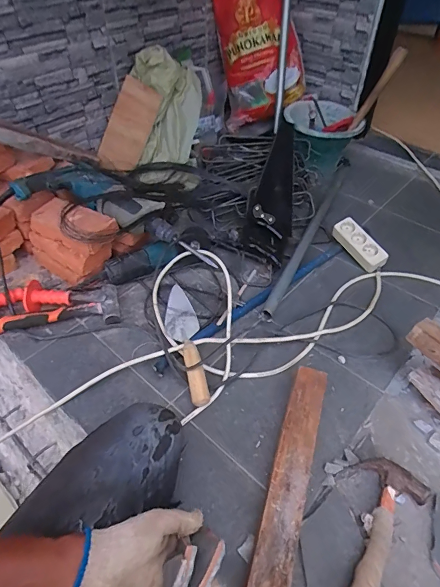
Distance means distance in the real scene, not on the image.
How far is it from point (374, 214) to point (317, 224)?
7.75 inches

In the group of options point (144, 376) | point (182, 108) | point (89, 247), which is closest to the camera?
point (144, 376)

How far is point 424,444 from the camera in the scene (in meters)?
0.696

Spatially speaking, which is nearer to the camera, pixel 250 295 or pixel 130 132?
pixel 250 295

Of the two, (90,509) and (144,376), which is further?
(144,376)

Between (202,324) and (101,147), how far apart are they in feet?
2.189

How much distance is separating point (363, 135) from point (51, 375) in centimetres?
128.0

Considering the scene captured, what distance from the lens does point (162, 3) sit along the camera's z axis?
1.108 metres

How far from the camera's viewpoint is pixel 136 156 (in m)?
1.129

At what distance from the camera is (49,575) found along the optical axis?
38.9 centimetres

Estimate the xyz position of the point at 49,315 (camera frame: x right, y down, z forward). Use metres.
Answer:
(-0.372, 0.048, 0.833)

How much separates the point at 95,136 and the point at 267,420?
0.961m

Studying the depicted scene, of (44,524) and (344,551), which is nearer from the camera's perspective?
(44,524)

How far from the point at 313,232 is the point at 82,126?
0.737 metres

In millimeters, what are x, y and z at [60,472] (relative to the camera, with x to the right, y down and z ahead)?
(-216, 243, 518)

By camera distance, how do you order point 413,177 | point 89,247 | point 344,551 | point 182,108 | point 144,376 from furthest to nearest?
point 413,177 > point 182,108 > point 89,247 > point 144,376 > point 344,551

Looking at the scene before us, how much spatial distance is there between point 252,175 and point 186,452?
801mm

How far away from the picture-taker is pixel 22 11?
877 mm

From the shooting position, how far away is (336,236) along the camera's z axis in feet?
3.294

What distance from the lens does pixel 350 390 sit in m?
0.752

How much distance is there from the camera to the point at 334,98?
130.7cm

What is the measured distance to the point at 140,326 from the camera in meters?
0.857

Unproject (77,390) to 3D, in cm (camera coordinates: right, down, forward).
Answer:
(-27.4, 18.8, 73.5)
